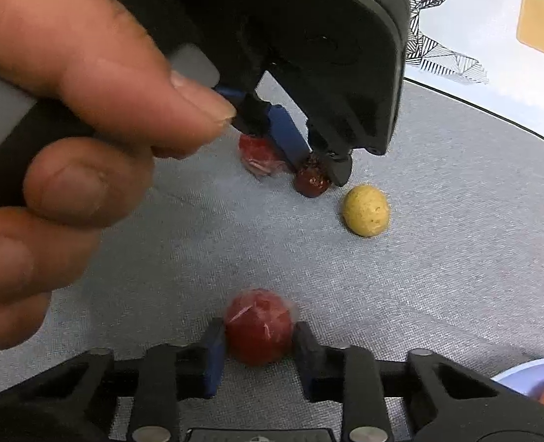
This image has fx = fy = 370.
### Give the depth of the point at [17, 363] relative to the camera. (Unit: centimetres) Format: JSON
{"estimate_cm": 16.1}

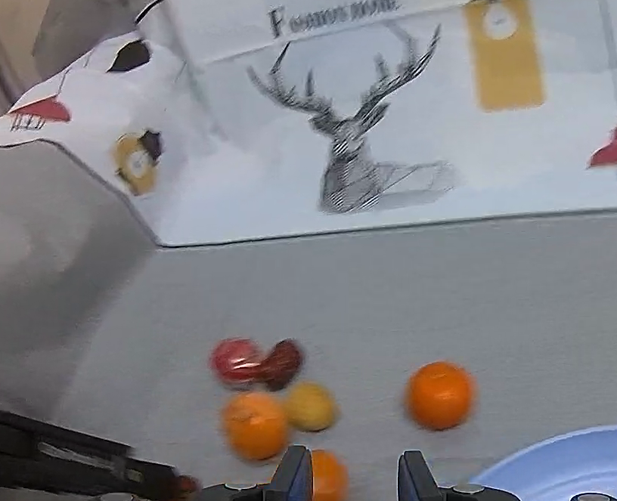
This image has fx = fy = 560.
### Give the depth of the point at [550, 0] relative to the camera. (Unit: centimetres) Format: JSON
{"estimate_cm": 44.7}

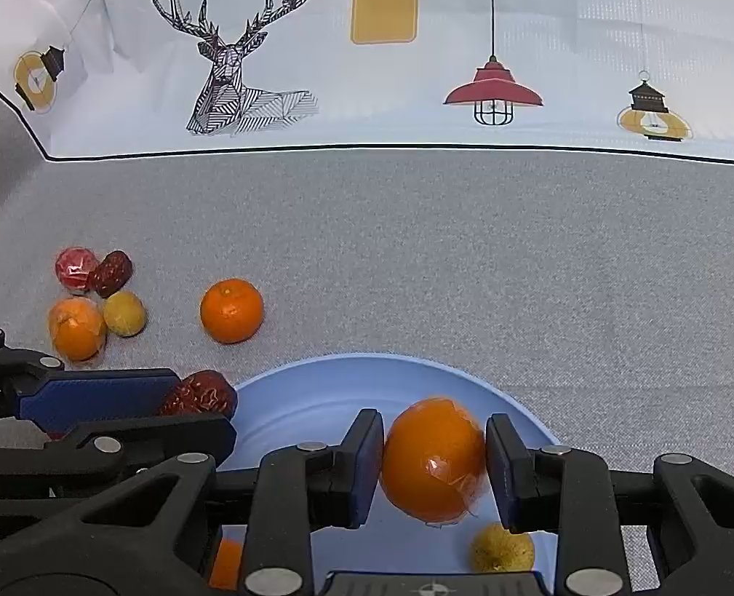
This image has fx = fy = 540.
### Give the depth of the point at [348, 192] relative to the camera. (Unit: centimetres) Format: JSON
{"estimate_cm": 38.1}

